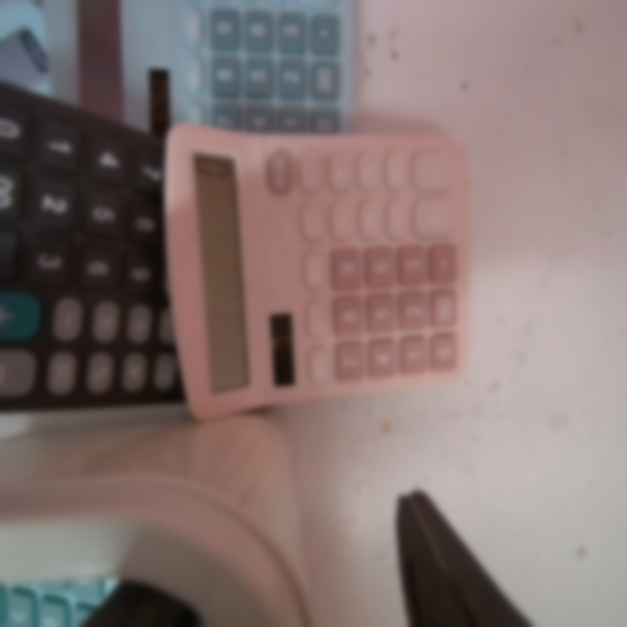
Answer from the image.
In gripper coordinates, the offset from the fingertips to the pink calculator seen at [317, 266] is 0 centimetres right, 3 centimetres up and 10 centimetres forward.
